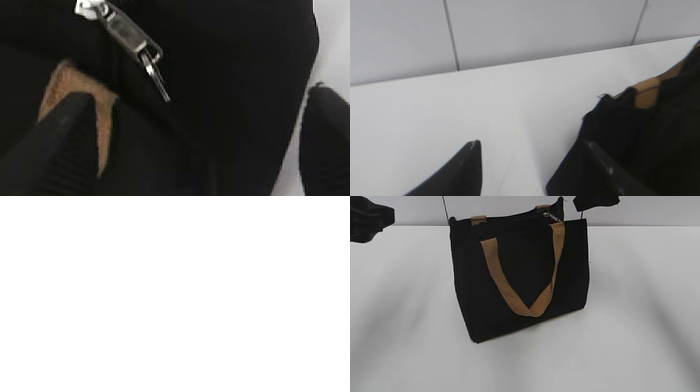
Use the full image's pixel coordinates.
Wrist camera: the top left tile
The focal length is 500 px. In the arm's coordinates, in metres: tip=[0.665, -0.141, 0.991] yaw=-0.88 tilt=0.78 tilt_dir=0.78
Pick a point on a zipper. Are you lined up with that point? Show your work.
Zipper: pixel (126, 36)
Where the gripper would land if it went straight down: (225, 181)
Gap right in the picture ≈ -0.027 m
Gap up in the picture ≈ 0.038 m
Picture right, in the arm's axes = (cos(yaw), sin(yaw)) = (cos(-0.88), sin(-0.88)) = (0.637, -0.771)
Picture up, in the arm's axes = (-sin(yaw), cos(yaw)) = (0.771, 0.637)
Move = gap right × picture right + gap up × picture up = -0.027 × (0.637, -0.771) + 0.038 × (0.771, 0.637) = (0.012, 0.045) m
New position = tip + move = (0.665, -0.141) + (0.012, 0.045) = (0.677, -0.096) m
Distance to move = √(0.012² + 0.045²) = 0.047 m
Lined up (within 0.02 m)? 0.047 ≥ 0.02, so no
